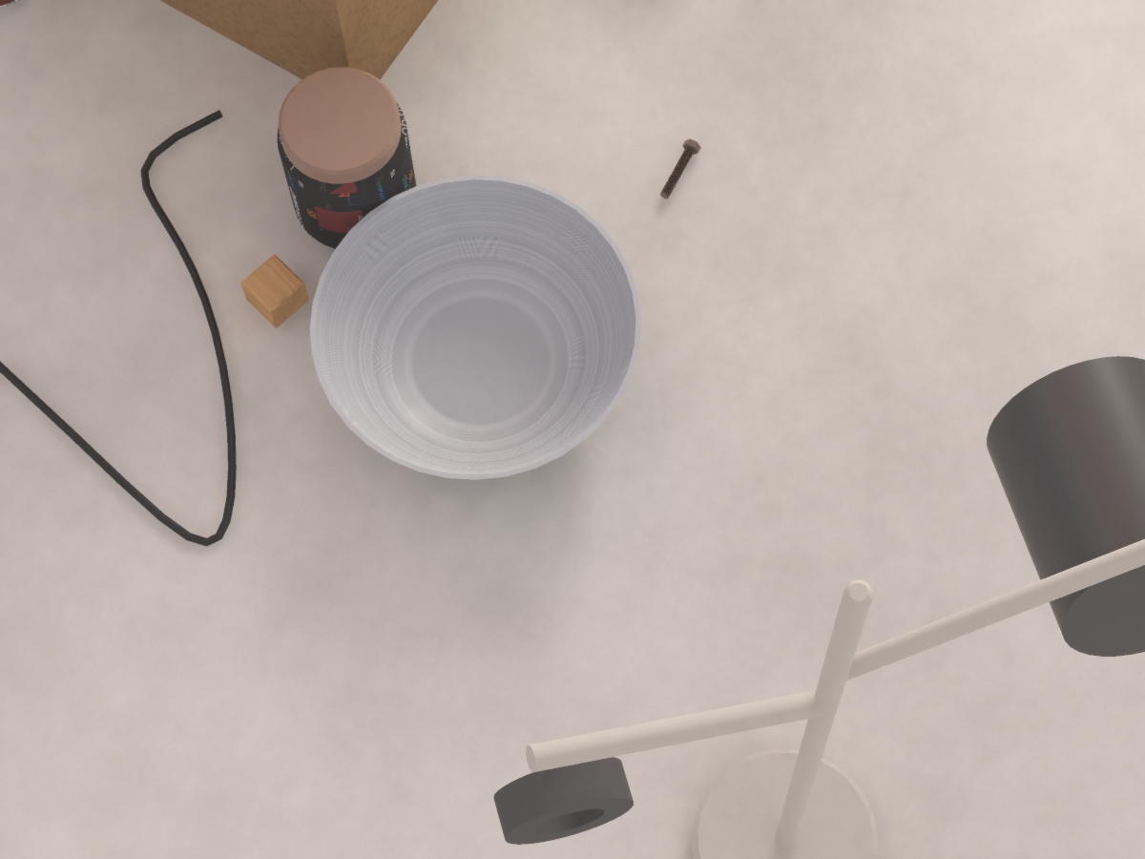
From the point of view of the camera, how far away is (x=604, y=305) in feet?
4.822

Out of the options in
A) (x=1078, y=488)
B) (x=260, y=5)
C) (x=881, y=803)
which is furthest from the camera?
(x=260, y=5)

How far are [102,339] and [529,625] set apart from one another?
0.311 meters

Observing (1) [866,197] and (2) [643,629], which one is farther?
(1) [866,197]

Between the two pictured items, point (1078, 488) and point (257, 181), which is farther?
point (257, 181)

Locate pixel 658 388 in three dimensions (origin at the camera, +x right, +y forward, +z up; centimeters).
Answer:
(5.1, 148.4, 2.4)

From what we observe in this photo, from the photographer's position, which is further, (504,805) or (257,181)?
(257,181)

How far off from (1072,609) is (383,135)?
555mm

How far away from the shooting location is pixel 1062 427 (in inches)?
41.84

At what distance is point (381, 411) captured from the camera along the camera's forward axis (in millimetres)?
1460

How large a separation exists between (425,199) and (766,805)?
15.77 inches

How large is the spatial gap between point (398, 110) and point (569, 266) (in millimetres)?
138

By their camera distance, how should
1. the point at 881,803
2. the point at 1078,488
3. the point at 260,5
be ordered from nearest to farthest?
the point at 1078,488 < the point at 881,803 < the point at 260,5

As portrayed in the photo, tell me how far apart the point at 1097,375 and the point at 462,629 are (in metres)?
0.481

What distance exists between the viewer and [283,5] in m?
1.479

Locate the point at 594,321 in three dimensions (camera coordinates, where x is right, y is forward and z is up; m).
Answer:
(0.013, 1.476, 0.063)

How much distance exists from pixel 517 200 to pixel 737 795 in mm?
368

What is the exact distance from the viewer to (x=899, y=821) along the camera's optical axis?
1390 millimetres

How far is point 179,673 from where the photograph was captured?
142.7 cm

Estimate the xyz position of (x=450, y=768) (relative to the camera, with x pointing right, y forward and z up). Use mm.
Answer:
(-68, 1405, -188)

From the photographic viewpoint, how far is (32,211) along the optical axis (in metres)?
1.533

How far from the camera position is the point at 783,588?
4.722 feet

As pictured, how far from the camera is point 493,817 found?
1.395 m
